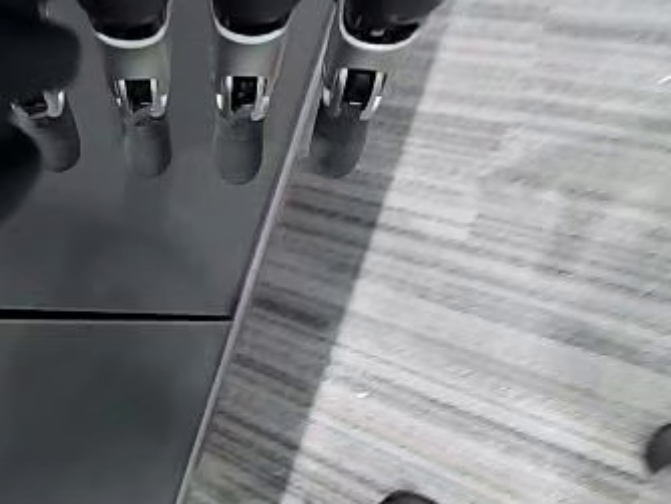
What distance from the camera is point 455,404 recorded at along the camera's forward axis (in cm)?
63.4

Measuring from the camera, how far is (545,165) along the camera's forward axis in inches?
25.42

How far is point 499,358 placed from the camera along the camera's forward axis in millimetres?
630

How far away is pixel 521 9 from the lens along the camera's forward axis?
0.675 meters

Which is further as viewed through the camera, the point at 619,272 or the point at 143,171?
the point at 619,272

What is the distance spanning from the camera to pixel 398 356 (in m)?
0.656

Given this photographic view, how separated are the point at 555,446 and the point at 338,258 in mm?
265

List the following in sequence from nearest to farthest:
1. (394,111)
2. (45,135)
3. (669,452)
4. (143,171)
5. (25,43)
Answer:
(25,43), (45,135), (143,171), (669,452), (394,111)

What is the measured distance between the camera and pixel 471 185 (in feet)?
2.169

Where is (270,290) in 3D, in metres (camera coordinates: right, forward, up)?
(-0.072, 0.709, -0.042)

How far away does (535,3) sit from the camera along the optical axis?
67.2 centimetres

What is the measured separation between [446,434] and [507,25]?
392 mm

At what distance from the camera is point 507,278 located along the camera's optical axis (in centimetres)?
63.8

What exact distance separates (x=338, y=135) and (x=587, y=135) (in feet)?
1.707

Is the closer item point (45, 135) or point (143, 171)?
point (45, 135)

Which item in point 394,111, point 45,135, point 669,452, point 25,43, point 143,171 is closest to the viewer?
point 25,43

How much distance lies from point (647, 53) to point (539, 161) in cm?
11.8

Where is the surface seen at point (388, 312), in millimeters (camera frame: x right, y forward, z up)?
(52, 665, -61)

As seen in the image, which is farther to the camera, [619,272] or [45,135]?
[619,272]

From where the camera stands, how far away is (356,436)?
65.5 cm

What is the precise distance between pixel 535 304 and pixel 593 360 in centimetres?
6.6

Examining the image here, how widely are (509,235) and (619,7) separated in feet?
0.704

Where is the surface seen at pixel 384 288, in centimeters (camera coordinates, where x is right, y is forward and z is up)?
(4.8, 66.9, -3.7)
